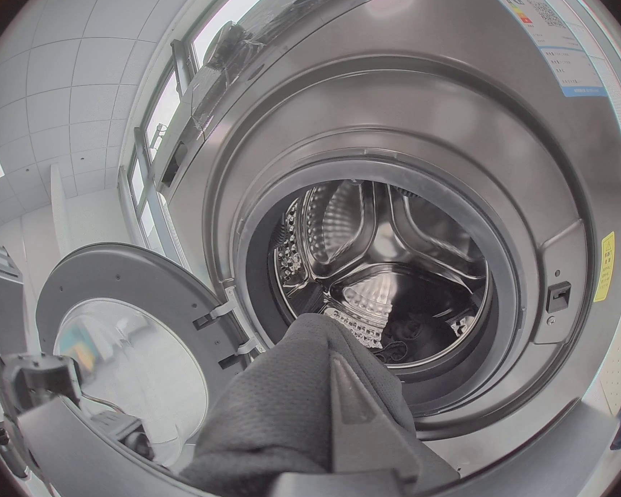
Prompt: What's farther from the viewpoint: the drum at pixel (401, 329) or the surface at (454, 161)?
Response: drum at pixel (401, 329)

Prompt: Does the surface at (162, 336) sit beyond the 14 centimeters mark from the camera?
Response: yes

Prompt: How far does the surface at (308, 284) lie from the point of view of this shot? Report lengths in centimetres. Number only.
Response: 54.2

Prompt: When you look at this photo, can you tell me which of the two, the surface at (442, 396) or the surface at (424, 292), is positioned farther away from the camera that took it?
Response: surface at (424, 292)

Prompt: From where this photo was taken, how far away is the surface at (259, 249)? Report lengths in centimetres. Number only.
Response: 24.7

